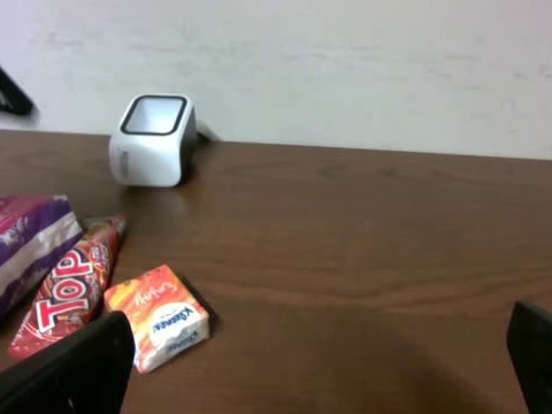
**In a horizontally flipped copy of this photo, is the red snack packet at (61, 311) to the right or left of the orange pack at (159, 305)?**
Right

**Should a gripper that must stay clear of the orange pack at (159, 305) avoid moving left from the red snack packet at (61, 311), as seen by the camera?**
No

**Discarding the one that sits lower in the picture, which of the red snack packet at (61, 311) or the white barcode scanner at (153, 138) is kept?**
The white barcode scanner

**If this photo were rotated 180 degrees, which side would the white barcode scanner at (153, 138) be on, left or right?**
Right

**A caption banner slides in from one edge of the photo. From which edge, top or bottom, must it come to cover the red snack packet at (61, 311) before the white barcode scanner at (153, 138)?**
Bottom

